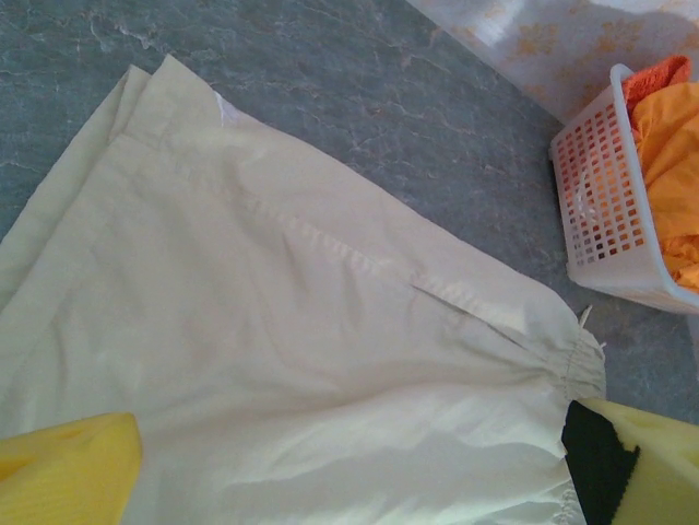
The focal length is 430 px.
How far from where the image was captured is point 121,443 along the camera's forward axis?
8.8 cm

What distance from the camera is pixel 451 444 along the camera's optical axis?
28.5cm

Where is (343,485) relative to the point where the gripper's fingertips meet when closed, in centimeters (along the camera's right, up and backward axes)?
(-0.2, -8.9, -14.6)

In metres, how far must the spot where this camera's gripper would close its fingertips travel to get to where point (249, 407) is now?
0.15

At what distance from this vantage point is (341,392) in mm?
265

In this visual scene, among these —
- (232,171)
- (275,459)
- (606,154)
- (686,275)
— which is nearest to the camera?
(275,459)

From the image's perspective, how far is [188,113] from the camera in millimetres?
267

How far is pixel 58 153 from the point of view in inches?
9.06

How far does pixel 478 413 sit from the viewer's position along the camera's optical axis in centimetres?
30.2

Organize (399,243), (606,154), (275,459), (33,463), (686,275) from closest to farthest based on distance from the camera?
(33,463), (275,459), (399,243), (686,275), (606,154)

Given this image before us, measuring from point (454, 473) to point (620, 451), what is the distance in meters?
0.23

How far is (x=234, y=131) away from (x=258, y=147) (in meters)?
0.02

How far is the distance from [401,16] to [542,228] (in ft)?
0.91

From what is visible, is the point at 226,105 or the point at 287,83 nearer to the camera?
the point at 226,105

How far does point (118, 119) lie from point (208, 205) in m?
0.07

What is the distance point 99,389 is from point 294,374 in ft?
0.33

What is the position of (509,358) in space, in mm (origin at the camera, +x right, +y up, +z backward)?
(132, -76, -342)

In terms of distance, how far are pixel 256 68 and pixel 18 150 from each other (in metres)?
0.17

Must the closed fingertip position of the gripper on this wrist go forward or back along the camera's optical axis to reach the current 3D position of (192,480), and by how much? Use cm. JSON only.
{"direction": "forward", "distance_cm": 10.9}

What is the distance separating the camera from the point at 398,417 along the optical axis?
27.2cm

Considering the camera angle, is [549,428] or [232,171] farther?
[549,428]

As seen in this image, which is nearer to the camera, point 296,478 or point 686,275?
point 296,478

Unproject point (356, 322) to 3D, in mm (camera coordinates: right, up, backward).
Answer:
(8, -39, -287)

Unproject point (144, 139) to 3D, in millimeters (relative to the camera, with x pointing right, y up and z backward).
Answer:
(-119, 74, -254)

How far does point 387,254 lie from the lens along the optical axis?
310 mm

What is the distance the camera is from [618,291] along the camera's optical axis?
0.47m

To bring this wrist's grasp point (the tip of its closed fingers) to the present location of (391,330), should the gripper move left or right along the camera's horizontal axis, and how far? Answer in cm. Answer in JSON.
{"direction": "right", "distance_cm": 3.2}
